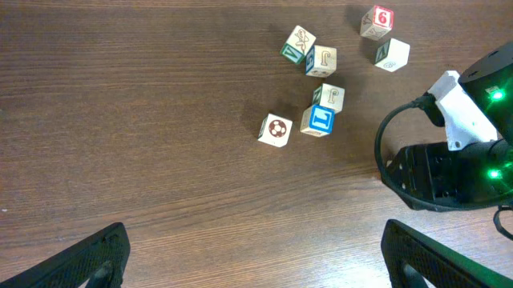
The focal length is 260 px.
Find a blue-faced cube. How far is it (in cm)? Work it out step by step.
Position in the image: (317, 120)
Edge pixels: (302, 117), (332, 124)
Span in the image = √((332 − 302)² + (124 − 117)²) = 31 px
Real span ≈ 3.9 cm
Depth = focal length × real span / span in the image = 260 × 3.9 / 31 = 32.7 cm
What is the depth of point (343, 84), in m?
0.365
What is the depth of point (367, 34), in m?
0.376
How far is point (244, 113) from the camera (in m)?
0.332
